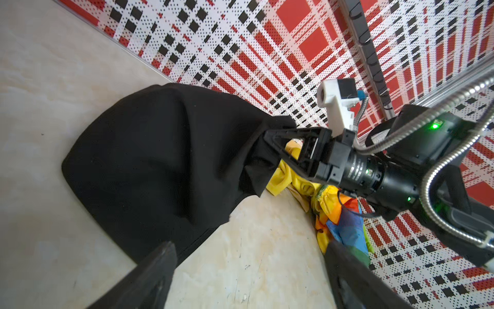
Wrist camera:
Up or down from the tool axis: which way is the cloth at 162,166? down
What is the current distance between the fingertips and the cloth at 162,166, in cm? 18.3 cm
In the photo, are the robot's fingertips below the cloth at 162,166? yes
